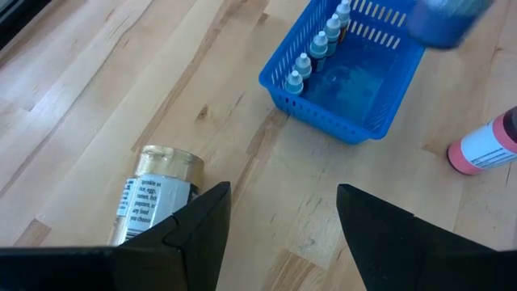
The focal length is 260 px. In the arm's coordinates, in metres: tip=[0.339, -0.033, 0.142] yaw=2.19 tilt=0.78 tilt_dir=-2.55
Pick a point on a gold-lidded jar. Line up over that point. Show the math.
Gold-lidded jar: pixel (155, 192)
Spot straight below the gripper: (269, 233)
Error right in the picture ≈ -0.085 m
Error up in the picture ≈ 0.022 m
Picture right, in the arm's axes = (cos(yaw), sin(yaw)) = (cos(2.19), sin(2.19)) = (-0.580, 0.814)
Picture up, in the arm's axes = (-sin(yaw), cos(yaw)) = (-0.814, -0.580)
Move = error right · picture right + error up · picture up = -0.085 · (-0.580, 0.814) + 0.022 · (-0.814, -0.580) = (0.031, -0.082) m
Goal = tip + move = (0.339, -0.033) + (0.031, -0.082) = (0.370, -0.115) m
Distance to move = √(0.031² + (-0.082)²) = 0.088 m
Lined up to begin with (within 0.02 m)? 0.088 ≥ 0.02, so no
